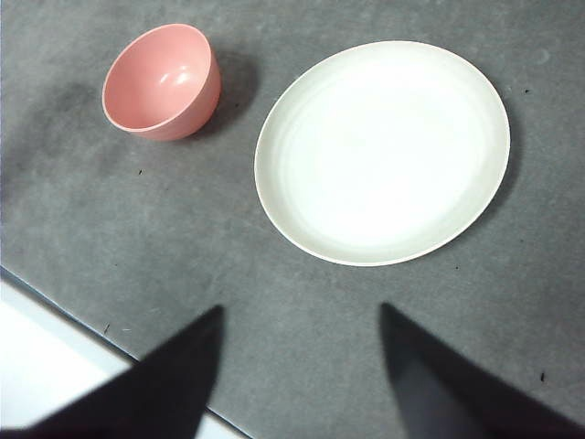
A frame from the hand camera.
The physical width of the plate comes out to 20.2 cm.
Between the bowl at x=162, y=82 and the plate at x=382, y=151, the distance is 25.6 cm.
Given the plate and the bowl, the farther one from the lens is the bowl.
